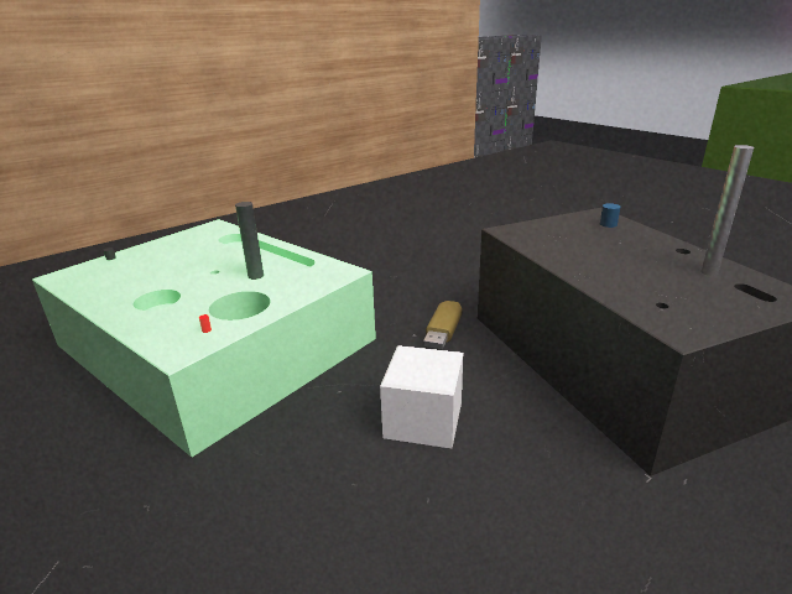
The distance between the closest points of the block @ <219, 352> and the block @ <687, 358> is 7.1 centimeters.
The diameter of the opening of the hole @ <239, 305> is 3.2 centimeters.
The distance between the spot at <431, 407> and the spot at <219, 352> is 10.1 centimeters.
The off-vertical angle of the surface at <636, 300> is 90°.
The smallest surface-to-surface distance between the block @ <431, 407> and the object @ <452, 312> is 4.5 centimeters.
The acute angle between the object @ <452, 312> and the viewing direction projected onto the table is 19°.
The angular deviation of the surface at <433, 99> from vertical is 0°.
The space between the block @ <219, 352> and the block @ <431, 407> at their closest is 4.9 centimeters.
